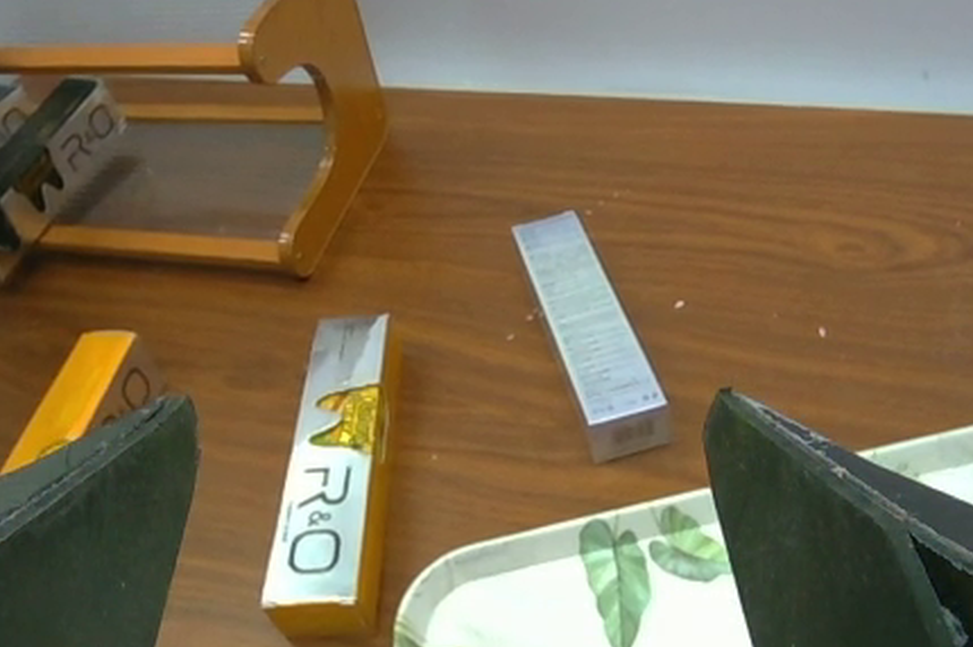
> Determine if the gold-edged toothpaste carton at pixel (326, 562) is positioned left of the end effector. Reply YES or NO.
YES.
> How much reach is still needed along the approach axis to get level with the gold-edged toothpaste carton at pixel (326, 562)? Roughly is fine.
Around 100mm.
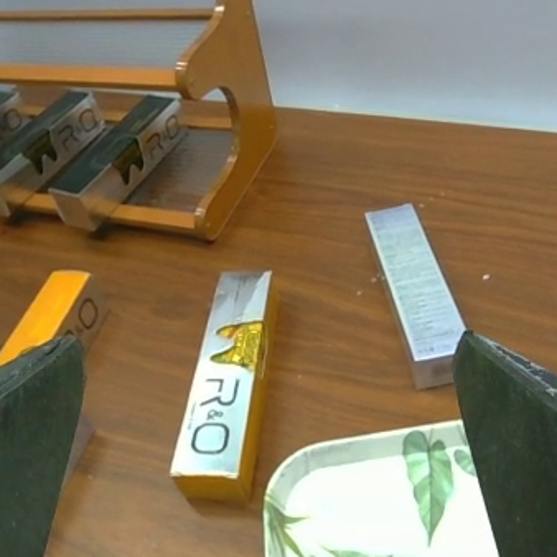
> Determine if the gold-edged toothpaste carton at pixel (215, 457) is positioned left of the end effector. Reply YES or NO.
YES.
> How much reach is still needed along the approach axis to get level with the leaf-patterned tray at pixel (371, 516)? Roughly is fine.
Around 65mm.
